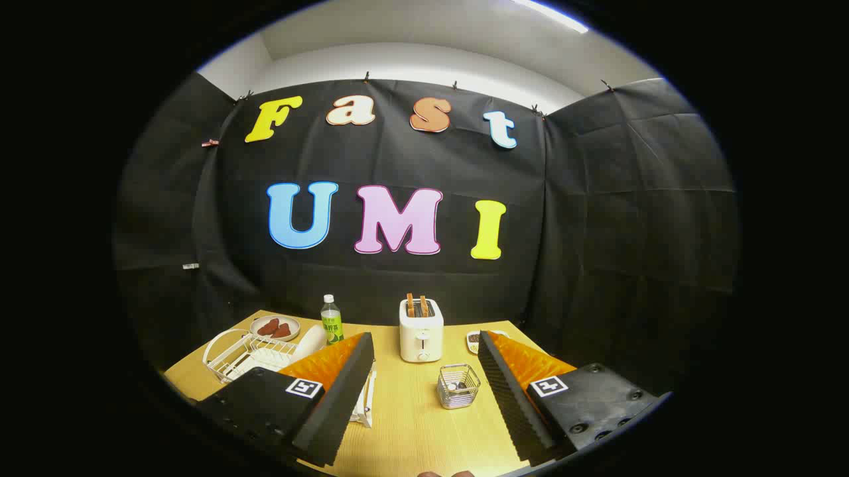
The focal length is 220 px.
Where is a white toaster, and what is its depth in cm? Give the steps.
Pixel: (421, 329)
Endpoints: (398, 328), (444, 328)
Span in the image = 444 - 398 = 46 px
Physical span ≈ 11.8 cm
Distance from the camera = focal length * physical span / span in the image = 220 * 11.8 / 46 = 56.4 cm
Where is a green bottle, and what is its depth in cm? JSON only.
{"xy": [331, 320], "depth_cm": 54.4}
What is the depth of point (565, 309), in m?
0.866
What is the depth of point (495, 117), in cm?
94.1
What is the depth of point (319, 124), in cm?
70.9
